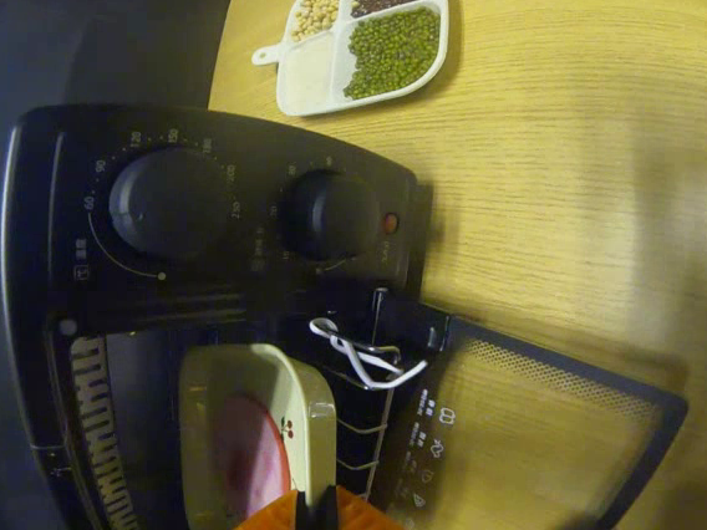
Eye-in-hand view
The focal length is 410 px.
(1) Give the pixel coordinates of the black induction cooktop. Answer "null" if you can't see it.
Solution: null
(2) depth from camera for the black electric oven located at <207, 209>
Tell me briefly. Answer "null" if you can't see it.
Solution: Around 10.9 centimetres.
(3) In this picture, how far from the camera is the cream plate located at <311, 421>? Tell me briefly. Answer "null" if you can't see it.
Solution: About 12.1 centimetres from the camera.
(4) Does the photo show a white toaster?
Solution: No
